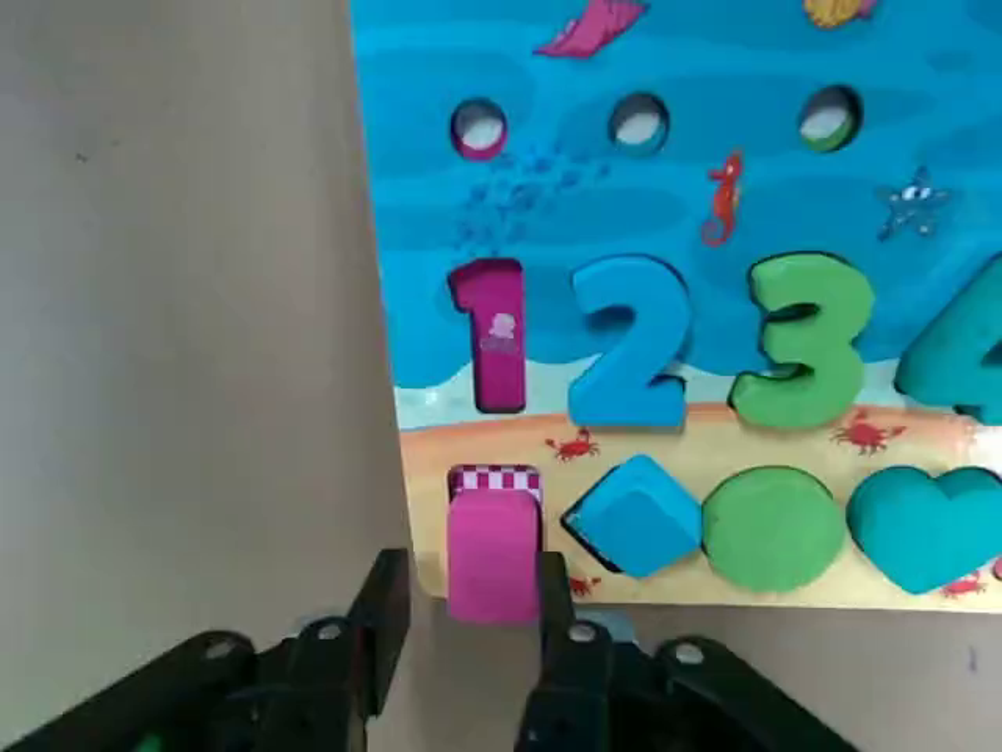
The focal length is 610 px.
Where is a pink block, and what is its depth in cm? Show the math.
Location: (492, 524)
Edge pixels: (493, 491), (493, 622)
Apparent size = 622 - 491 = 131 px
Real size ≈ 3.5 cm
Depth = focal length × real size / apparent size = 610 × 3.5 / 131 = 16.3 cm
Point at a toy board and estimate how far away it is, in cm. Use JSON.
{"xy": [691, 235], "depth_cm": 13.0}
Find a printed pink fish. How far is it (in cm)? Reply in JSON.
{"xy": [583, 35], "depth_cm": 11.7}
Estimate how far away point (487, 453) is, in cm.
15.5
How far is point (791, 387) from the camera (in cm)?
13.9
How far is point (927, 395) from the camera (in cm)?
13.6
